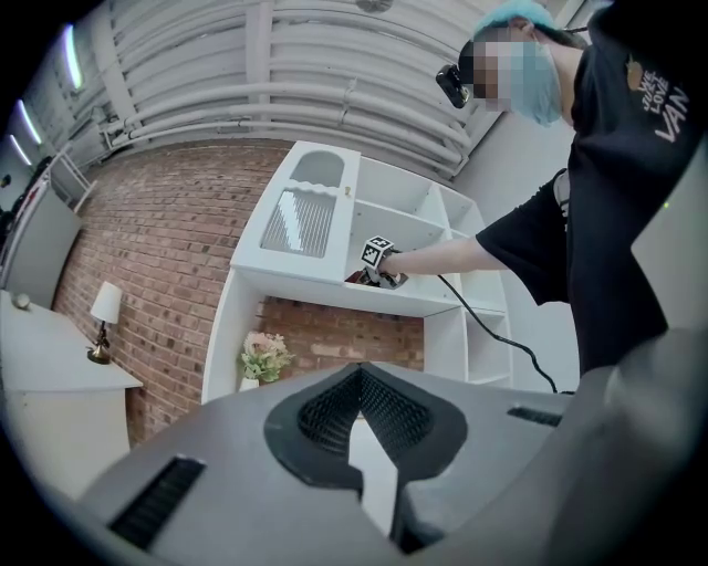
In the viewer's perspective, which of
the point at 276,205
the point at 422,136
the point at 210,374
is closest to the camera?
the point at 210,374

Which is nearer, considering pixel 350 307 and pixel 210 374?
pixel 210 374

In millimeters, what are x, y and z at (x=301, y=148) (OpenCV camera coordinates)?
(-237, -576, 594)

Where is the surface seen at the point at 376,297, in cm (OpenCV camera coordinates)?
(6.1, 5.0, 50.1)

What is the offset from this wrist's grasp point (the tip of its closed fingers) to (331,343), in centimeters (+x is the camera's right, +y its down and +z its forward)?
(-11.2, 20.4, 55.6)

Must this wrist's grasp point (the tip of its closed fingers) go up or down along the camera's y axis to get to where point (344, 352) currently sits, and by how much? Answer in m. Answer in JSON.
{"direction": "down", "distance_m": 0.242}

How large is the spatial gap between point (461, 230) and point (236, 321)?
3.816 ft

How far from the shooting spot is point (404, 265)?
42.6 cm

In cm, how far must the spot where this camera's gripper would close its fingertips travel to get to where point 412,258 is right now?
34.5

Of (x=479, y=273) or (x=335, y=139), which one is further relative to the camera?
(x=335, y=139)

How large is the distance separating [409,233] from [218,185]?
46.87 inches

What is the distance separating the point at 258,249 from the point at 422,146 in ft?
4.565

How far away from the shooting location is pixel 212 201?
2.484 ft

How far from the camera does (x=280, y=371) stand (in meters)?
0.577

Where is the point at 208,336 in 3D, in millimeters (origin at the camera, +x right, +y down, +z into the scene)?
(-619, 232, 549)

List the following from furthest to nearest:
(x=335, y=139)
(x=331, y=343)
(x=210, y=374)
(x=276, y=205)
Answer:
(x=335, y=139)
(x=331, y=343)
(x=276, y=205)
(x=210, y=374)

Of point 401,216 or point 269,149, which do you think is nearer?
point 401,216

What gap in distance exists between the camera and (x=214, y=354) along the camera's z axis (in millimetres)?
302

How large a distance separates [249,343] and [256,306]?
181 millimetres

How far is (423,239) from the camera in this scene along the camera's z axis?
2.325ft

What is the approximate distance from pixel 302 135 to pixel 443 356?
173.8cm

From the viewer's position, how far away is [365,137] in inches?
41.71

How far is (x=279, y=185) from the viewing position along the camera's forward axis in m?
0.489

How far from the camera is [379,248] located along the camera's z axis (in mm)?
460

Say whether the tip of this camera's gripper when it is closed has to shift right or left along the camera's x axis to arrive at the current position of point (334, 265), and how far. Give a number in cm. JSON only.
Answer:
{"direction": "left", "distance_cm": 6.4}

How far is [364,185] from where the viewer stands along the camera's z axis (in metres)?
0.808

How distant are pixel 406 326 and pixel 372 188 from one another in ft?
2.408
